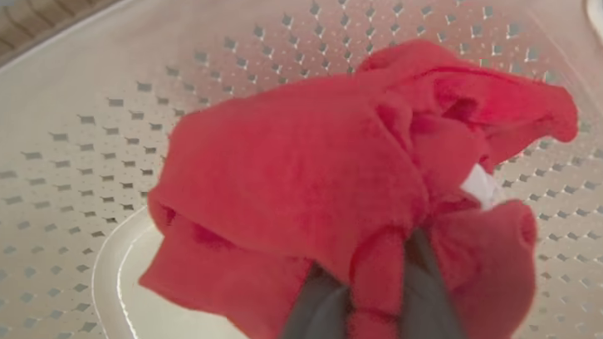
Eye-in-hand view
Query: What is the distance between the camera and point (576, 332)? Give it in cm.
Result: I'd say 18.2 centimeters.
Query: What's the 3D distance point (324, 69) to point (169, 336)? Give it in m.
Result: It comes to 0.187 meters.
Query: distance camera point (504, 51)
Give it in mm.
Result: About 184 millimeters from the camera.
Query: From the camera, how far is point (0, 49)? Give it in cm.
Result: Around 14.1 centimeters.
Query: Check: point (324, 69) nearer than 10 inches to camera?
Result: yes
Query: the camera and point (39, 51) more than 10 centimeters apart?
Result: yes
